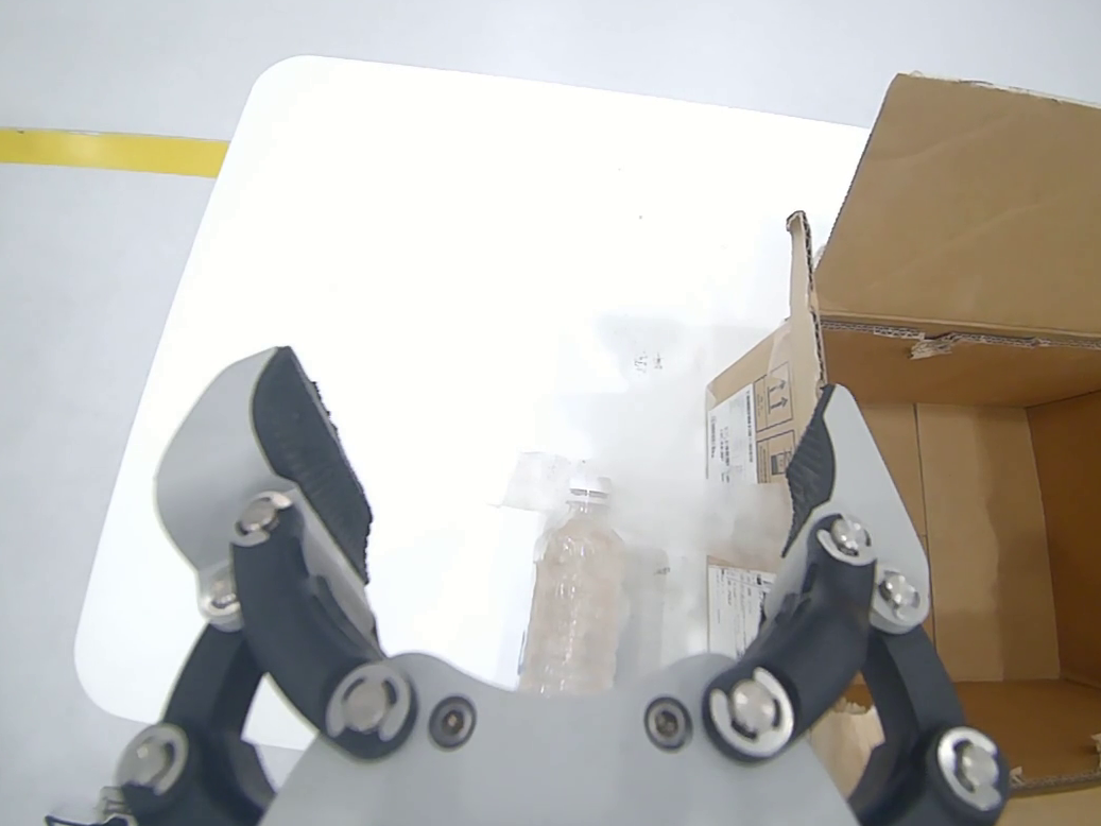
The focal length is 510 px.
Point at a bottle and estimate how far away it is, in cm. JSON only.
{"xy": [577, 615], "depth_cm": 37.7}
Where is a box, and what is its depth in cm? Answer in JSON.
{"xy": [1034, 291], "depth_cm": 25.6}
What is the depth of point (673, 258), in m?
0.459
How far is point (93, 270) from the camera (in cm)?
106.1
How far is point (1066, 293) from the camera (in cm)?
25.5
